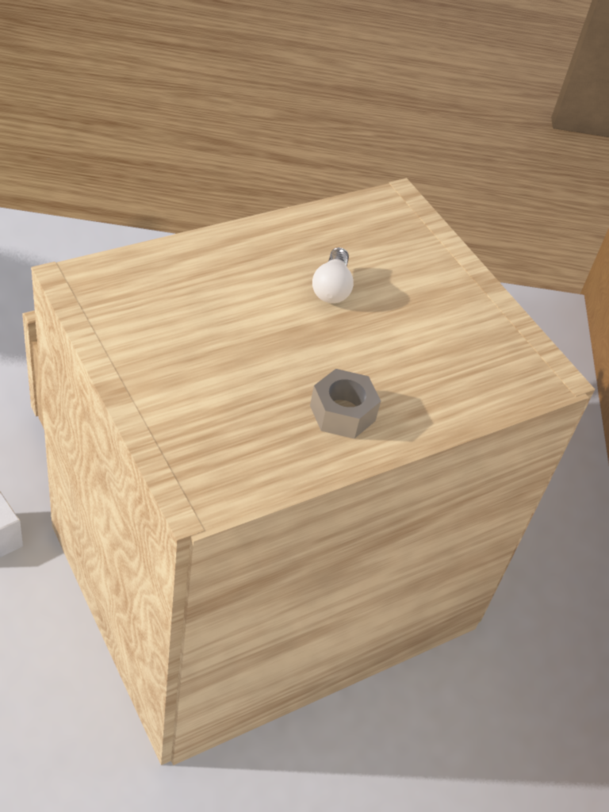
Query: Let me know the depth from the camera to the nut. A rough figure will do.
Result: 59 centimeters.
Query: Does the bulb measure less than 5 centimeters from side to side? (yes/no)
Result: Yes.
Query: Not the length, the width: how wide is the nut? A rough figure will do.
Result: 4 centimeters.
